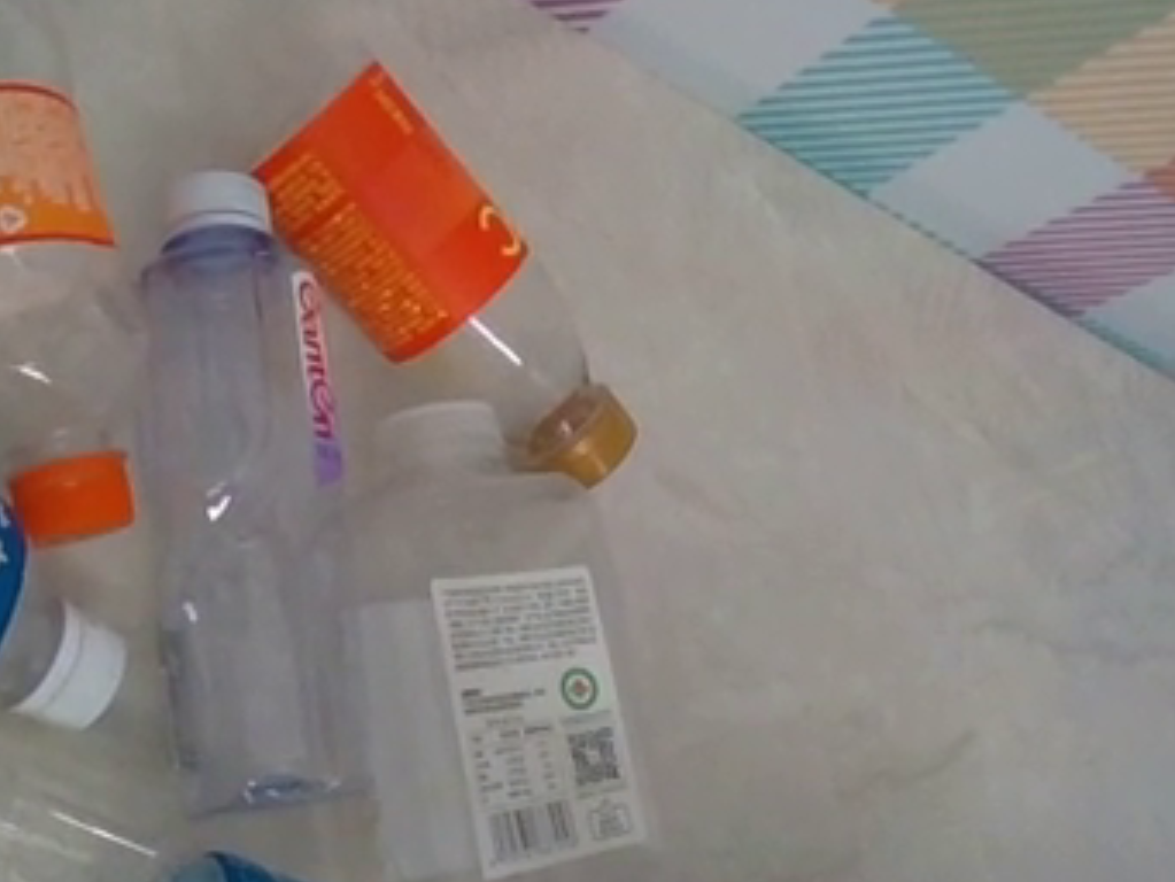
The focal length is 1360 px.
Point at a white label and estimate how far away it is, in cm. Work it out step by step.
Position in the image: (539, 714)
Edge pixels: (514, 577), (565, 858)
Size in pixels = √((565 − 514)² + (858 − 577)²) = 286 px
Physical size ≈ 8.2 cm
Distance from the camera = focal length × physical size / size in pixels = 1360 × 8.2 / 286 = 39.0 cm
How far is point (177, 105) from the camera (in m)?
0.436
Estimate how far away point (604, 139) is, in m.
0.546
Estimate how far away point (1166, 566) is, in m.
0.709
